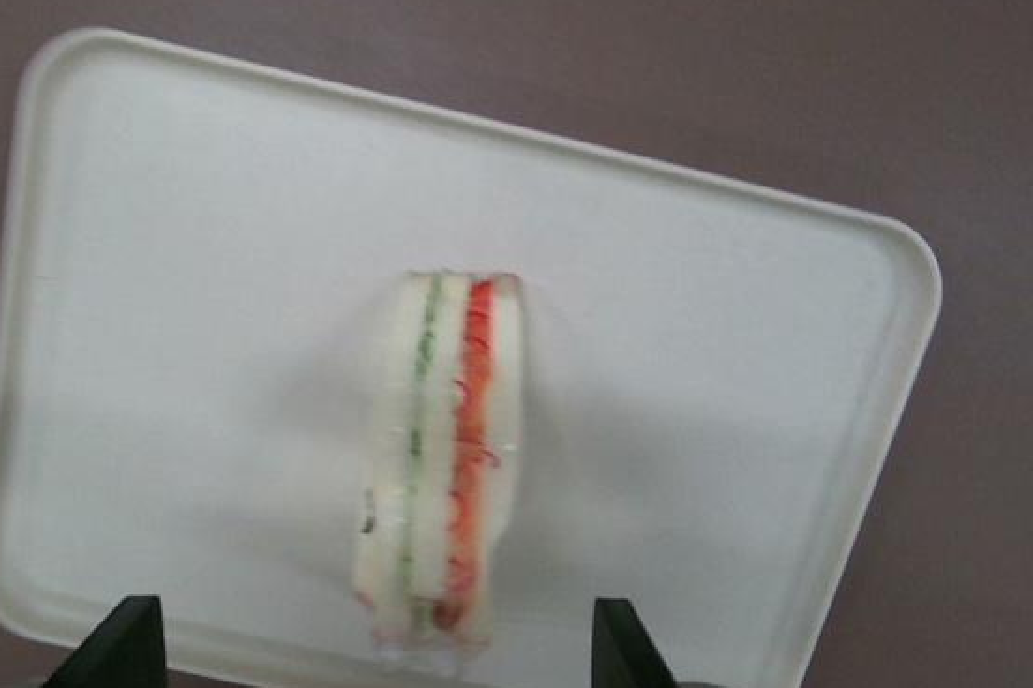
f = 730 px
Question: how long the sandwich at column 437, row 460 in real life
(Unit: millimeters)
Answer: Approximately 147 millimeters

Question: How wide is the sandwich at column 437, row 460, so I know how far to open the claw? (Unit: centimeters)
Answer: Approximately 5.7 centimeters

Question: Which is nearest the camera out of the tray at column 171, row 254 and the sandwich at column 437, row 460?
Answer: The sandwich

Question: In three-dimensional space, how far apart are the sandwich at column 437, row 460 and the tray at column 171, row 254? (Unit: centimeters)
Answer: Approximately 14.6 centimeters

